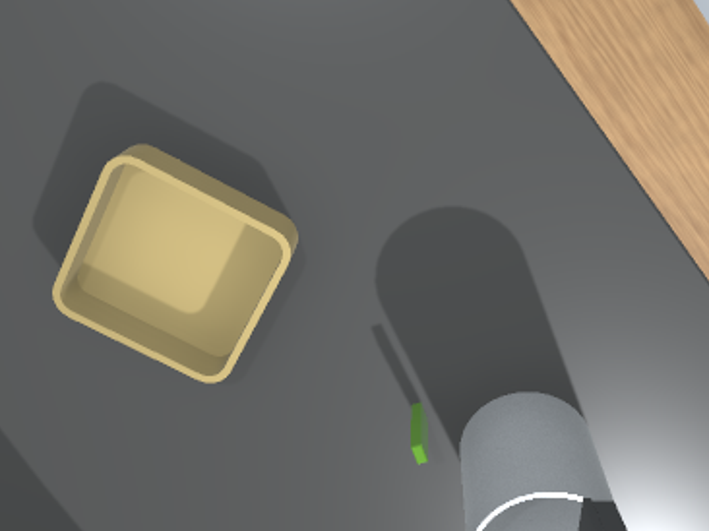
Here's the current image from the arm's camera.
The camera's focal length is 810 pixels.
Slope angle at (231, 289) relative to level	0 degrees
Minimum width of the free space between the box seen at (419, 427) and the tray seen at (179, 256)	12.0 cm
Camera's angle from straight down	22 degrees
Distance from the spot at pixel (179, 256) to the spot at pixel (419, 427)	18.9 cm
